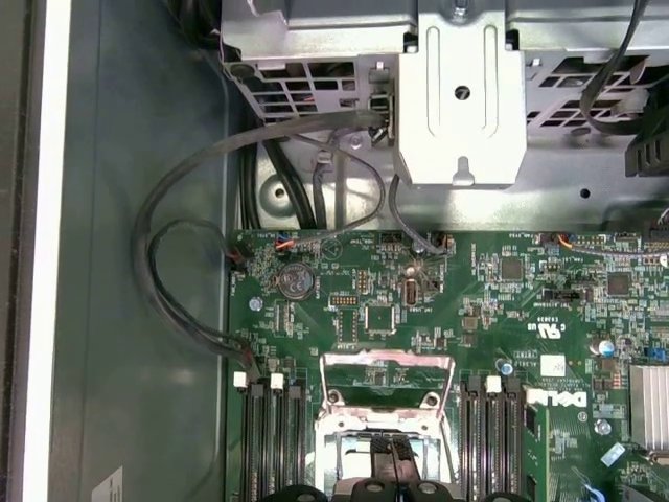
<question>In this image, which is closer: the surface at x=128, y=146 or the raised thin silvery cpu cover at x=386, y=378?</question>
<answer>The surface at x=128, y=146.</answer>
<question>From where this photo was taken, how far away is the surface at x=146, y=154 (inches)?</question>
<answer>6 in.</answer>
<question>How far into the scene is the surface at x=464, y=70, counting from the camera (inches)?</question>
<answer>6 in.</answer>
